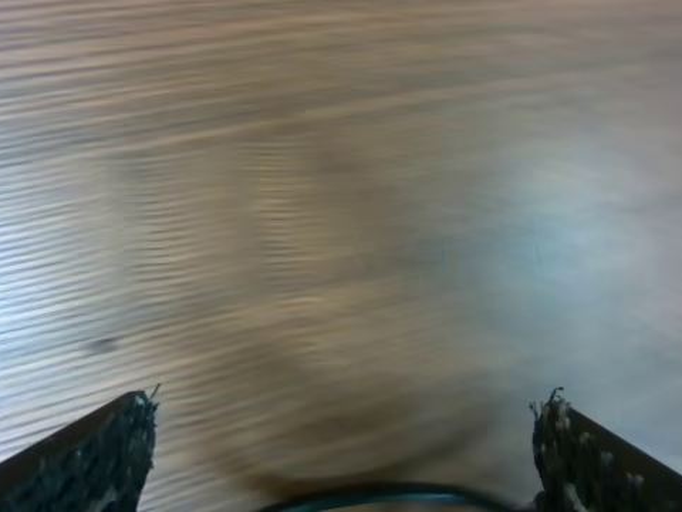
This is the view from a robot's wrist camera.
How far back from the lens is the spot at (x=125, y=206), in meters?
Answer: 0.135 m
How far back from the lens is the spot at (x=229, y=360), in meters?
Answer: 0.142 m
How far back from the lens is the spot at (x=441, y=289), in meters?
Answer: 0.162 m
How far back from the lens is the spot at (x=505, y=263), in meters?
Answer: 0.170 m
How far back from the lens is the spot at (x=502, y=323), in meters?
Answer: 0.169 m
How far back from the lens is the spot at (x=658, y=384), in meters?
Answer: 0.190 m
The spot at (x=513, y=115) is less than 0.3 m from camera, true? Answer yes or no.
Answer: Yes
